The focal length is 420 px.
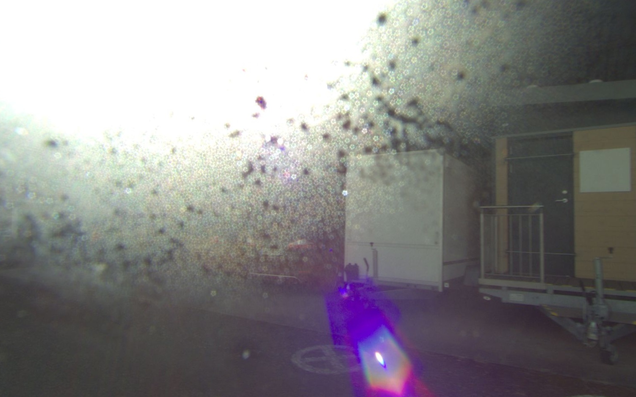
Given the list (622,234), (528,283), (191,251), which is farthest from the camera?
(191,251)

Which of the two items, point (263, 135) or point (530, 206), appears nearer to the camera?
point (530, 206)

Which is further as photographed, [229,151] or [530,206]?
[229,151]

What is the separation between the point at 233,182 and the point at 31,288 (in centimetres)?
1791

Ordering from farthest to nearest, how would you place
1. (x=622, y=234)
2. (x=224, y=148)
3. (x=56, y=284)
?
(x=224, y=148) → (x=56, y=284) → (x=622, y=234)

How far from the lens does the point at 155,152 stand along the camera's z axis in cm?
2118

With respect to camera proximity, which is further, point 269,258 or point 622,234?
point 269,258

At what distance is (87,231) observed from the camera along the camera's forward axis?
34.4 feet

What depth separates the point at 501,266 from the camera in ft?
20.5

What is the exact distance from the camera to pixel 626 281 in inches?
213

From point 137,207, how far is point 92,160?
15.6 metres

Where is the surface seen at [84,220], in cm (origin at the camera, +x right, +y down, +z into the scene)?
(-603, 56, 1058)

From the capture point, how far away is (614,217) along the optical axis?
18.3 feet

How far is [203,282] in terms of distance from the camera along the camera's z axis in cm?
927

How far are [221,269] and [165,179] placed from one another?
64.2 ft

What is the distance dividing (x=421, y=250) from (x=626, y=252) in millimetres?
2569

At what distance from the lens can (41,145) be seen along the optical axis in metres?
21.5

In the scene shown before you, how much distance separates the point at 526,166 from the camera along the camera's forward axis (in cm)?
617

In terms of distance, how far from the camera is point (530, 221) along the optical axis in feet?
20.1

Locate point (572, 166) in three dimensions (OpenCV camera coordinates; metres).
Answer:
(3.52, -0.43, 5.87)

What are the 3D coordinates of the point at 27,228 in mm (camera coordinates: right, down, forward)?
(-9370, 950, 13168)

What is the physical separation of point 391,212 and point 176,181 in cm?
2087

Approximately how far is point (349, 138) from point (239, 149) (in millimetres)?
5110
